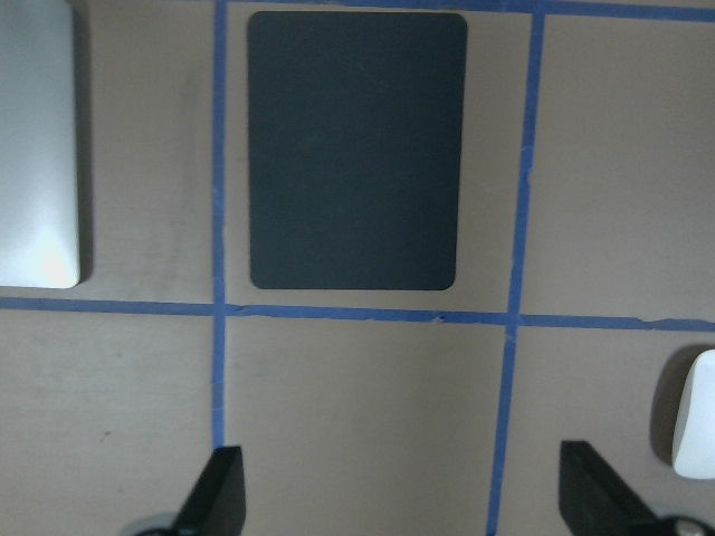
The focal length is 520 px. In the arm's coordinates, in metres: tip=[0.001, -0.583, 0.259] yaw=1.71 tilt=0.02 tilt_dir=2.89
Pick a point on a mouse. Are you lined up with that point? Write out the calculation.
Mouse: pixel (694, 438)
Where the gripper would land: (373, 310)
Gap right in the picture ≈ 0.264 m
Gap up in the picture ≈ -0.116 m
Picture right, in the arm's axes = (cos(yaw), sin(yaw)) = (cos(1.71), sin(1.71)) = (-0.139, 0.990)
Picture up, in the arm's axes = (-sin(yaw), cos(yaw)) = (-0.990, -0.139)
Move = gap right × picture right + gap up × picture up = 0.264 × (-0.139, 0.990) + (-0.116) × (-0.990, -0.139) = (0.078, 0.277) m
Target = tip + move = (0.001, -0.583) + (0.078, 0.277) = (0.079, -0.306) m
Length of the move = √(0.078² + 0.277²) = 0.288 m
Lined up (within 0.02 m)? 0.288 ≥ 0.02, so no
